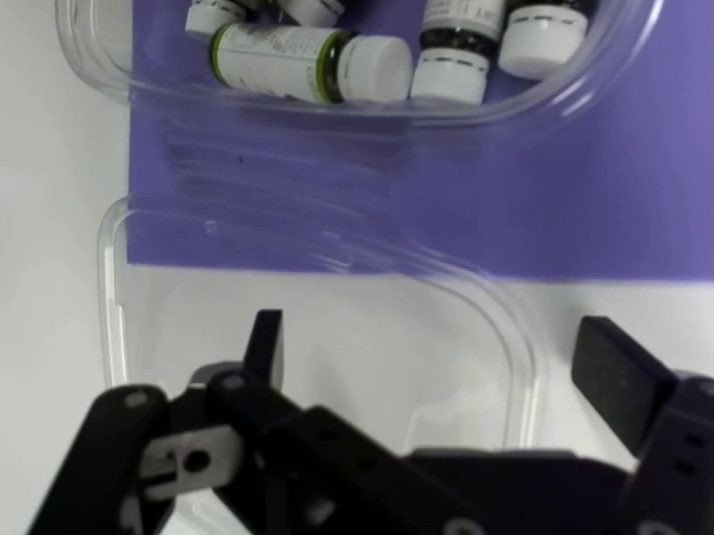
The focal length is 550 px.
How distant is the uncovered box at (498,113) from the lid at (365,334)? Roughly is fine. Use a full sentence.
The vector from the lid at (365,334) to the uncovered box at (498,113) has a length of 0.09 m.
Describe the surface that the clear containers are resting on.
They rest on a white surface partly covered by a flat purple sheet.
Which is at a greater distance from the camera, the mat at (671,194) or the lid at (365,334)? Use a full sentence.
Checking the mat at (671,194) against the lid at (365,334), the farther from the camera turns out to be the lid.
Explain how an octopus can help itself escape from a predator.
An octopus can release a cloud of dark ink to confuse a predator while it swims away.
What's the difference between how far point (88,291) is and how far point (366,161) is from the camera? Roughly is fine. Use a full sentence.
How much farther point (88,291) is than point (366,161) from the camera: 0.07 m.
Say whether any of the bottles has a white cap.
Yes, several do.
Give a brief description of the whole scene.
A black gripper is held above a clear plastic container that looks empty. Beyond it, another clear container holds several small dark bottles with white caps and labels. A purple sheet covers part of the white surface underneath.
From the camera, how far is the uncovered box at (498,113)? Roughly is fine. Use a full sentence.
The photo places the uncovered box at (498,113) at a depth of 0.18 m.
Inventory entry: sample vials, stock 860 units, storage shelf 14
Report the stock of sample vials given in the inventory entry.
860 units
